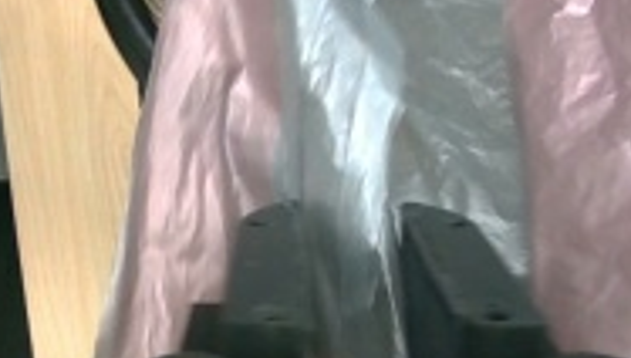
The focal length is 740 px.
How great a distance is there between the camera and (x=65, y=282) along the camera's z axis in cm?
39.7

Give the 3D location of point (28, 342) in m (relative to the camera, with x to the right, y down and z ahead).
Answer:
(-0.174, 0.099, 0.433)

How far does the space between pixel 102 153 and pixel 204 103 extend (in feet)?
1.09

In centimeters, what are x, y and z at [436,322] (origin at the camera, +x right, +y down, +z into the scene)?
(1.4, 1.6, 8.3)

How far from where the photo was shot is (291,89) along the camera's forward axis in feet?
0.41

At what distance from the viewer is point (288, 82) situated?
0.416 feet

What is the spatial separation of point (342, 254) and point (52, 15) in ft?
1.55

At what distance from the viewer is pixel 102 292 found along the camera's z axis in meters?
0.40

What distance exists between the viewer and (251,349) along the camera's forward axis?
75mm

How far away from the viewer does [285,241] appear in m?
0.09

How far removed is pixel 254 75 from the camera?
134mm

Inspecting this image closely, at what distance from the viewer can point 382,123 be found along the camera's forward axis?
120 mm

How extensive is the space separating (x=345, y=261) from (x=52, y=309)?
0.32 metres

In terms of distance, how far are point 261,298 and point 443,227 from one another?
3.0 cm

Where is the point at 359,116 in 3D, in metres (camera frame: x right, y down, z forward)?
(0.007, -0.010, 0.120)

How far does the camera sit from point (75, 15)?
527 millimetres
